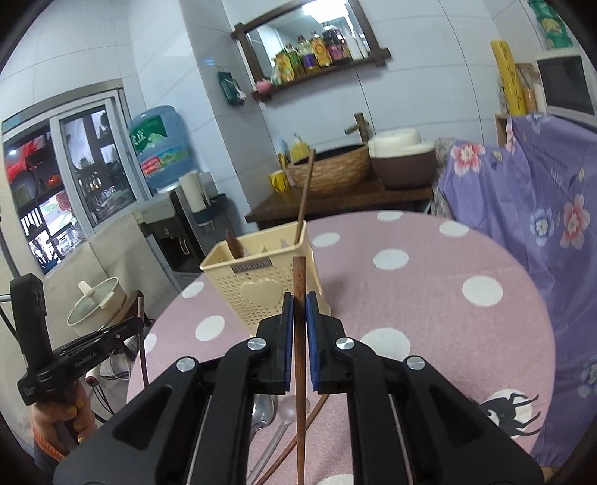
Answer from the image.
### How far from the camera would you say the spot at (178, 190) is? Answer in a sentence.
The spot at (178, 190) sits about 86.6cm away.

### What's the distance between the spot at (215, 282) and the spot at (337, 356)? Answer in a sentence.
That's roughly 25.1cm.

### Based on this photo, what's the distance between the spot at (162, 103) and the spot at (375, 197)? Tell me briefly.
Roughly 118.3cm.

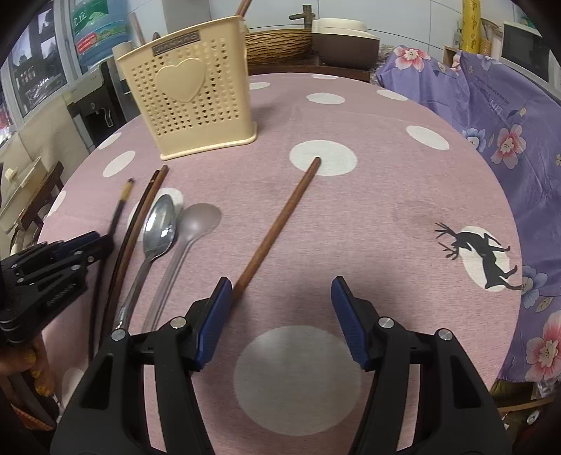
### How far from the camera would you say the spot at (363, 235) is? Answer in a sentence.
The spot at (363, 235) sits about 15.1cm away.

### What's the distance between the spot at (293, 188) and the spot at (320, 393)? Answer in a sentence.
That's roughly 15.8cm.

### Based on this photo, what's the distance between the spot at (278, 101) and the spot at (328, 215)? Tell me briefly.
Roughly 27.2cm.

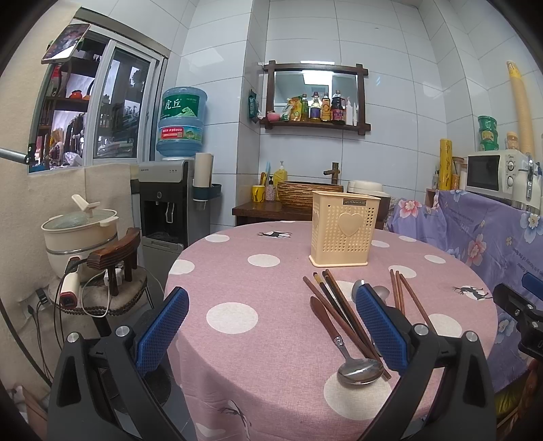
### How far from the camera would you say the spot at (240, 159) is? Answer in a sentence.
The spot at (240, 159) sits about 112.9cm away.

### What's the distance between the spot at (240, 159) and the spot at (352, 118)? Answer in a sentence.
That's roughly 78.9cm.

### Based on this photo, what's the distance between the spot at (268, 312) and the spot at (350, 209)? Tell me briefly.
Roughly 25.4cm.

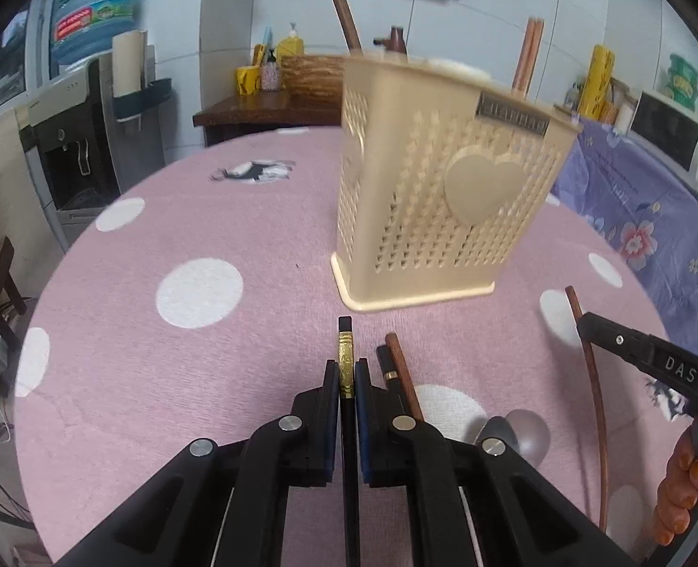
### How far from the camera would you say the spot at (184, 388) is? Answer in a sentence.
The spot at (184, 388) sits about 14.0cm away.

### What's the distance between the spot at (482, 177) and the spot at (333, 263)? Answer in a sentence.
That's roughly 12.8cm.

### Based on this photo, what's the distance between the spot at (181, 170) and the spot at (217, 202)? Tell me briefly.
Roughly 13.0cm.

